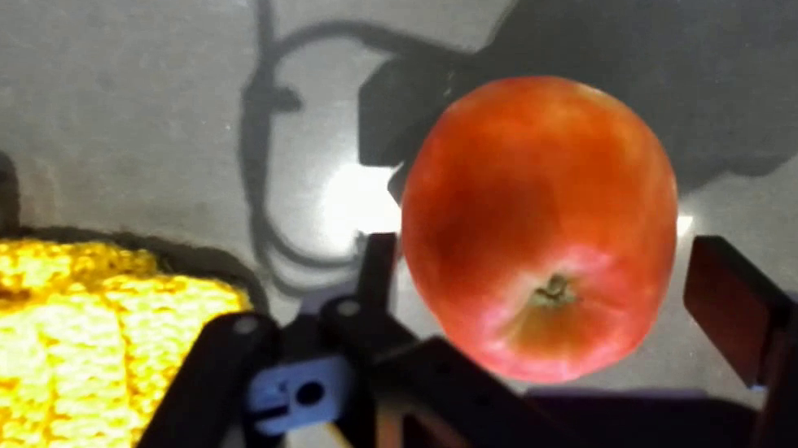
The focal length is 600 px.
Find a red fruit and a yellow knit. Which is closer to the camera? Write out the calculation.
Red fruit: at (539, 220), depth ≈ 14.2 cm
Yellow knit: at (58, 326), depth ≈ 20.6 cm
Comparison: 14.2 < 20.6
Closer to the camera: red fruit
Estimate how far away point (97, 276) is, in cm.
21.8
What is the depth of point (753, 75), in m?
0.22
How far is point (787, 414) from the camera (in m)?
0.08
